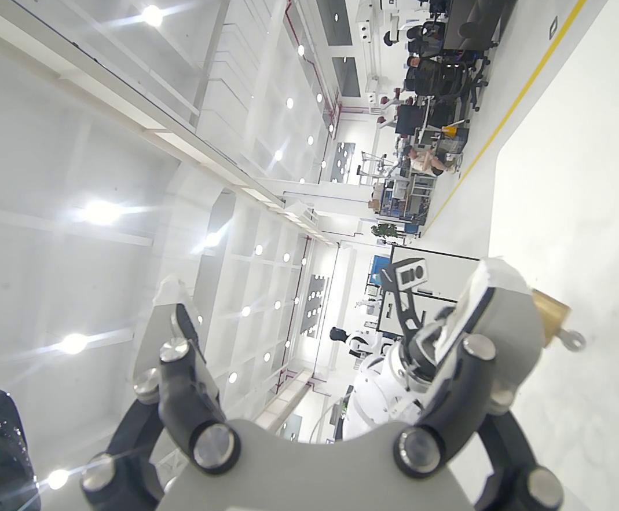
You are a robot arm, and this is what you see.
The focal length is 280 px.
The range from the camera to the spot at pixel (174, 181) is 4.084m.
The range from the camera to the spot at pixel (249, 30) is 4.540m.
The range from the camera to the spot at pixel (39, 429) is 3.009m.
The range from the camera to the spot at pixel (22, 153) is 2.484m.
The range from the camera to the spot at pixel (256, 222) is 6.327m.
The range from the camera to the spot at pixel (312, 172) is 7.556m.
